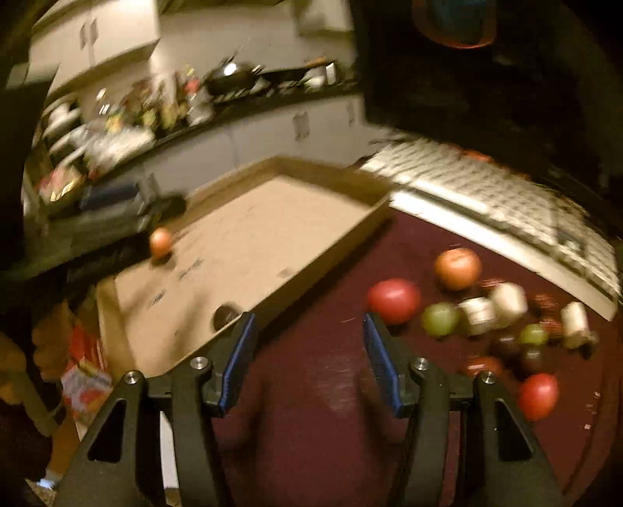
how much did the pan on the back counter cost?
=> can't tell from the photo
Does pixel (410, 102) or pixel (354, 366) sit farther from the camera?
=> pixel (410, 102)
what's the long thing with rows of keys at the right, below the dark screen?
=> a keyboard
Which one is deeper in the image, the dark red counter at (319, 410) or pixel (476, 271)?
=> pixel (476, 271)
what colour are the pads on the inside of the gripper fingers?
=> blue
